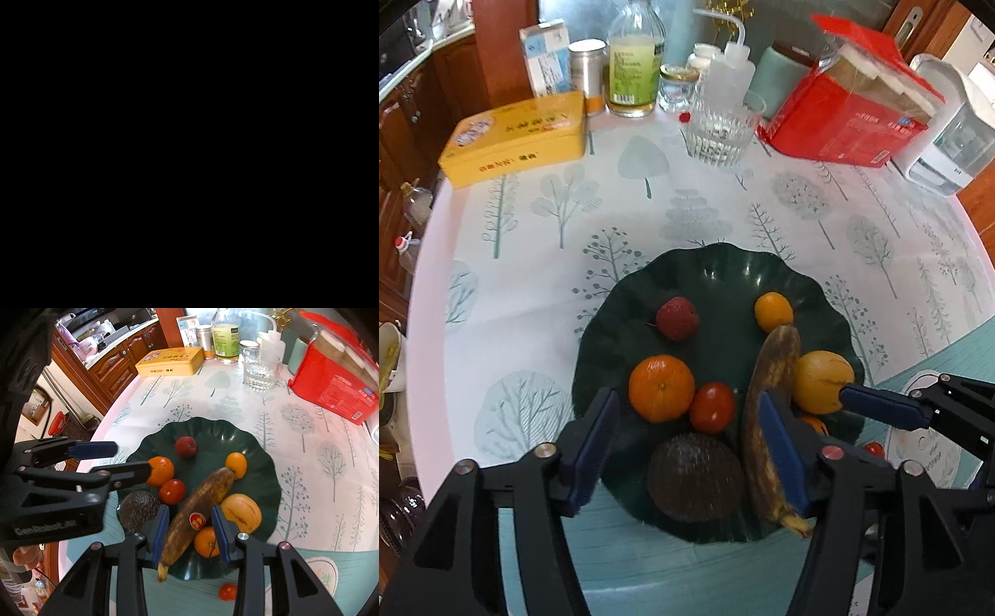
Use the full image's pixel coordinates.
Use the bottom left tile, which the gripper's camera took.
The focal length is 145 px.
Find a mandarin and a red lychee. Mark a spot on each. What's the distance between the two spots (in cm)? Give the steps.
Mandarin: at (161, 470), depth ≈ 19.6 cm
Red lychee: at (186, 446), depth ≈ 21.1 cm
Difference in the image plane ≈ 4.9 cm
Depth difference = 21.1 − 19.6 = 1.5 cm
Straight-line distance = √(difference in the image plane² + depth difference²) = √(4.9² + 1.5²) = 5.1 cm
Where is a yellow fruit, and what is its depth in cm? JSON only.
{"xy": [242, 513], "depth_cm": 13.9}
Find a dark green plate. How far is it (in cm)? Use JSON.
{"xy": [237, 436], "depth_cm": 20.8}
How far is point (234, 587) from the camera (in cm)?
14.2
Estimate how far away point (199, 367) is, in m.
0.327
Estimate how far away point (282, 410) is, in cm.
23.5
